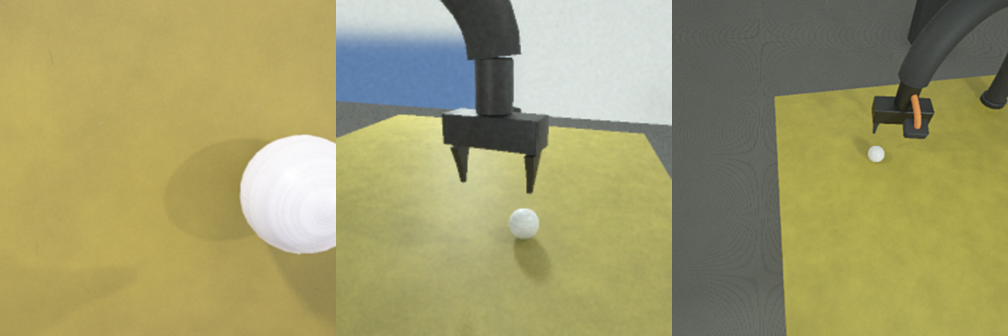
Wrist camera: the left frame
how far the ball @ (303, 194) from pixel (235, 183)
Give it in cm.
4.9 centimeters
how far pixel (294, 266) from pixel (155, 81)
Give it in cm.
11.5 centimeters
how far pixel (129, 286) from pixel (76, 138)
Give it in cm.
7.9 centimeters
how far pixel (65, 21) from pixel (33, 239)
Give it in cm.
10.1 centimeters
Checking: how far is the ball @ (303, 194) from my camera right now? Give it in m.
0.135 meters
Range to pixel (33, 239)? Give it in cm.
18.1 centimeters
